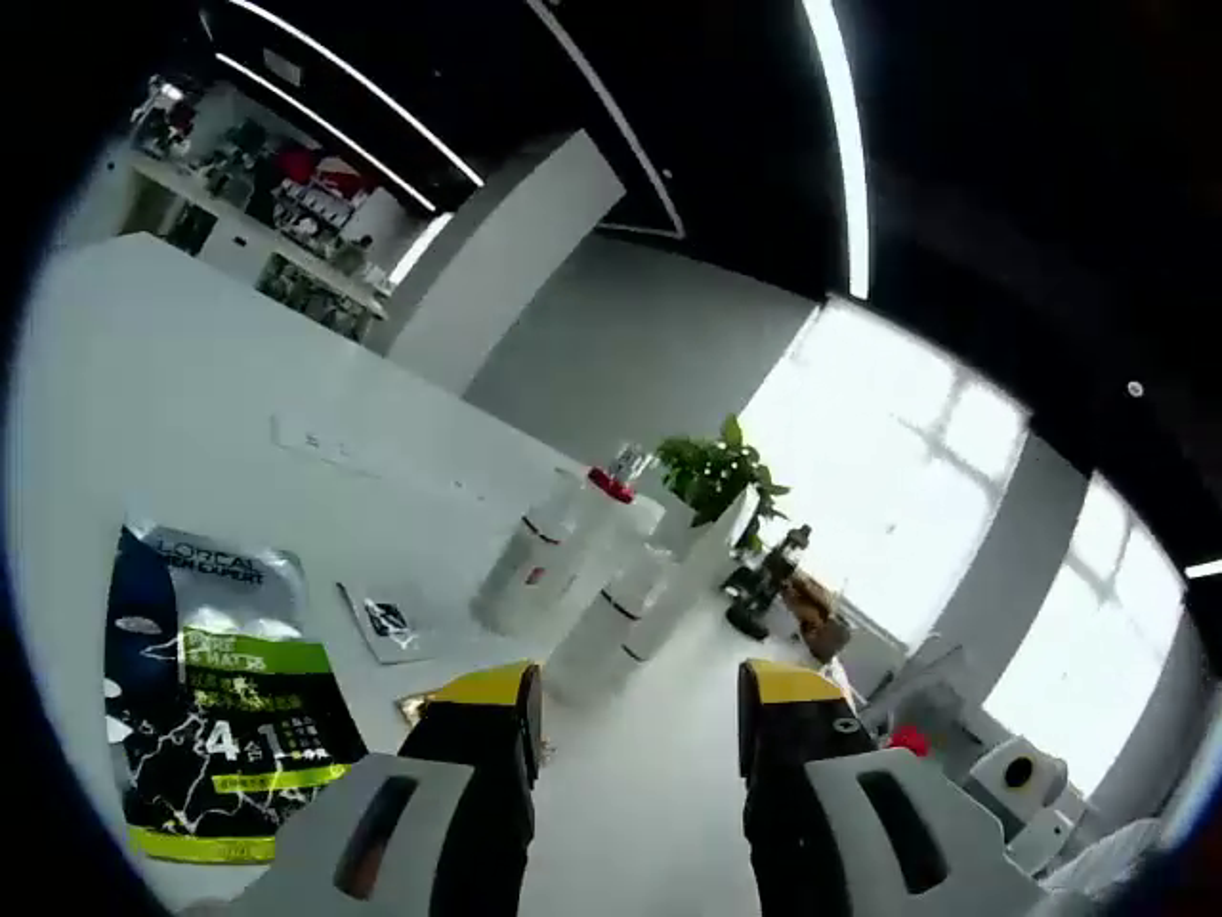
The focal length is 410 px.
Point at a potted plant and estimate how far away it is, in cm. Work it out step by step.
Location: (707, 472)
Opposite edges: (692, 508), (760, 459)
Apparent size = √((760 − 692)² + (508 − 459)²) = 84 px
Physical size ≈ 21.0 cm
Depth = focal length × physical size / apparent size = 410 × 21.0 / 84 = 102.5 cm
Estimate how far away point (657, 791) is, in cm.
16.2
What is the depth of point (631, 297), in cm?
311.4
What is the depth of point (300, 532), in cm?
15.6
